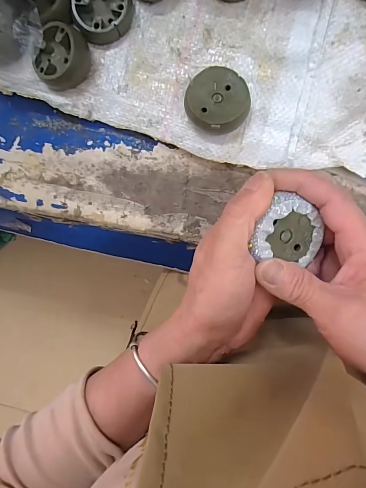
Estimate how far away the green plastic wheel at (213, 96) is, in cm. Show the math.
Endpoints: (217, 66), (217, 134)
Real size ≈ 5.7 cm
Size in pixels = 134 − 66 = 68 px
Focal length ≈ 320 px
Depth = focal length × real size ÷ size in pixels = 320 × 5.7 ÷ 68 = 26.8 cm
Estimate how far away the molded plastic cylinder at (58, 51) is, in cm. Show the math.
Endpoints: (60, 21), (60, 91)
Real size ≈ 6.2 cm
Size in pixels = 91 − 21 = 70 px
Depth = focal length × real size ÷ size in pixels = 320 × 6.2 ÷ 70 = 28.3 cm
